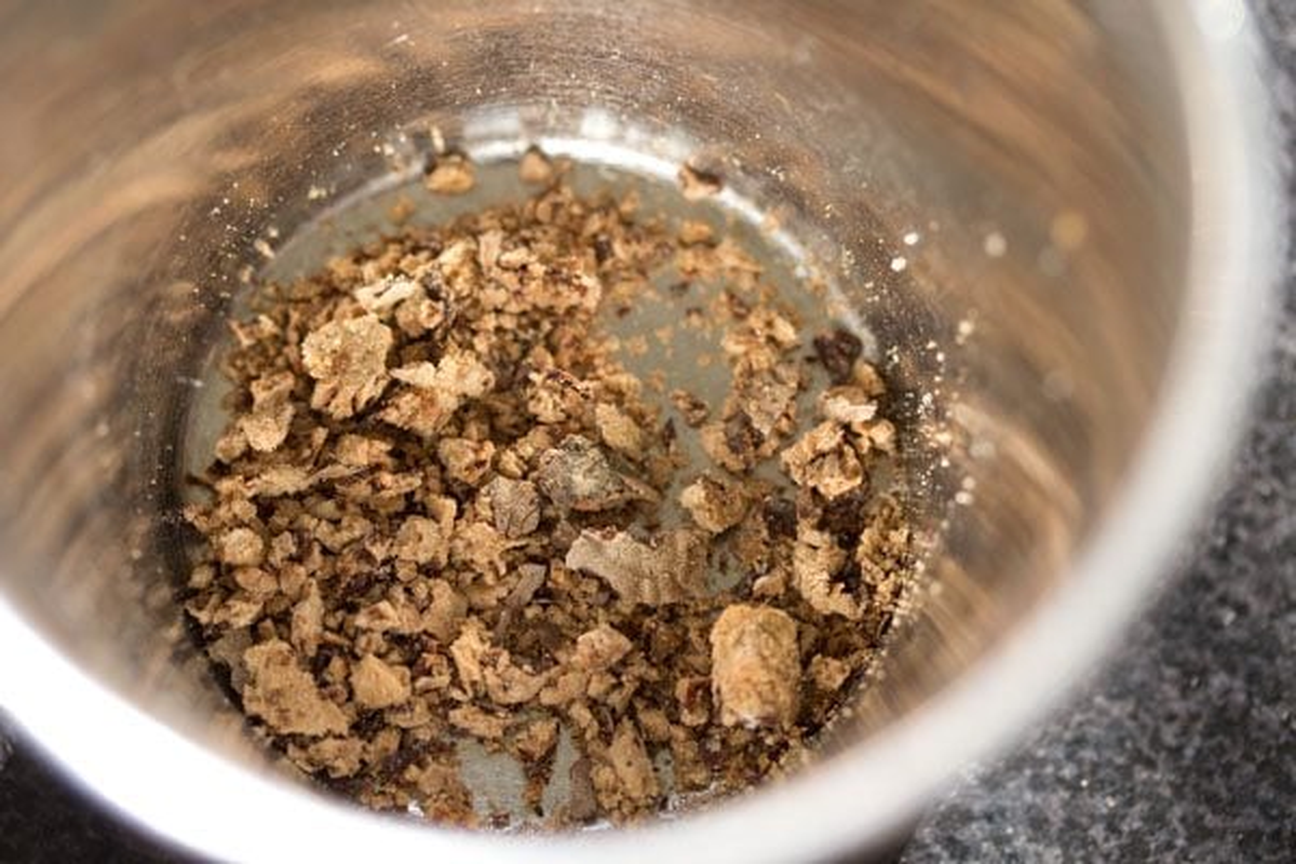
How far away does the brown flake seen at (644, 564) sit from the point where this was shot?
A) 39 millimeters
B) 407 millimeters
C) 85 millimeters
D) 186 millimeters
D)
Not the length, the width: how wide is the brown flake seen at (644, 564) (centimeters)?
0.6 centimeters
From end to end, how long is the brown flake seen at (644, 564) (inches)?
0.5 inches
